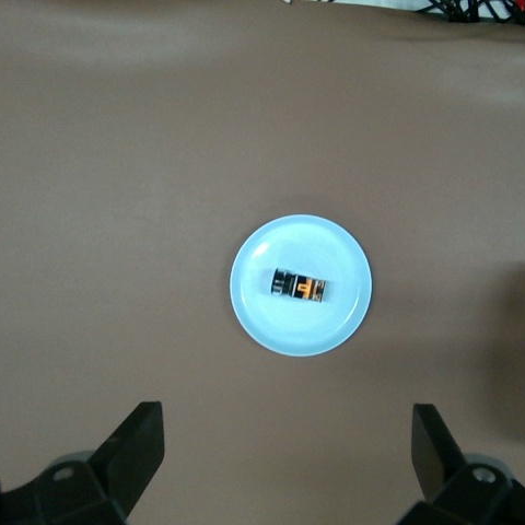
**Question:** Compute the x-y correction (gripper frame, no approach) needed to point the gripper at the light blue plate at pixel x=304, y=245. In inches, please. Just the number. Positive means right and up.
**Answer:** (-0.1, 2.2)

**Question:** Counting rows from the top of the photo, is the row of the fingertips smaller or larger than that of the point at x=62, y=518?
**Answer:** smaller

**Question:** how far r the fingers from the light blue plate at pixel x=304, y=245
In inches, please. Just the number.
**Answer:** 16.4

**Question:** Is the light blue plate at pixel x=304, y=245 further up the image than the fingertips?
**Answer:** yes

